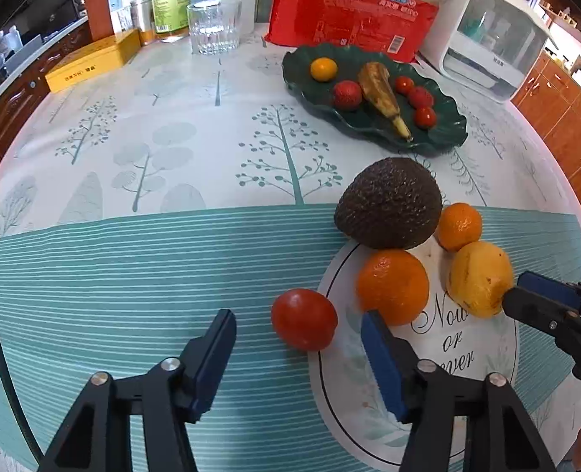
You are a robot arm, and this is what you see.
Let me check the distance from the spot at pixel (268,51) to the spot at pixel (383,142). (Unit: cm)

It's about 24.6 cm.

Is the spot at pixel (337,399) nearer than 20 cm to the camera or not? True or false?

true

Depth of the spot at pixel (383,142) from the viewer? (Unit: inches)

Somewhere near 9.3 in.

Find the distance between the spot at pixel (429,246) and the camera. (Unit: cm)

Somewhere near 18.5 cm.

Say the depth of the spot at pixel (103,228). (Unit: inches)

The camera is 6.3 in from the spot at pixel (103,228).

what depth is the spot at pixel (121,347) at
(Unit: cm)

I'd estimate 12.6 cm.

